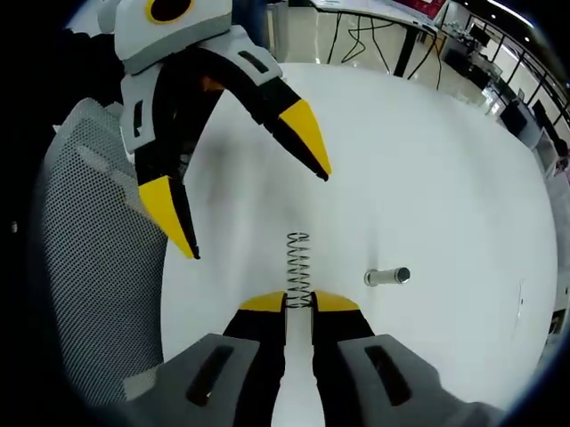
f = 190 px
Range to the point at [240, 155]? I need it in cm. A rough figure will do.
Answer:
21 cm.
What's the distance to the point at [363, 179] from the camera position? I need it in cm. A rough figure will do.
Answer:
I'd estimate 20 cm.
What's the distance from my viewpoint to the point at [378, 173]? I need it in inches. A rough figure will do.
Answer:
The depth is 8 in.
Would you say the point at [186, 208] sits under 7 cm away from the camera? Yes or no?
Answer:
No.
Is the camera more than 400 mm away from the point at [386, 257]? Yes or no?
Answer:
No.
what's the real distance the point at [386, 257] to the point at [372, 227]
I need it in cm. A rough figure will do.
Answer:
About 3 cm.
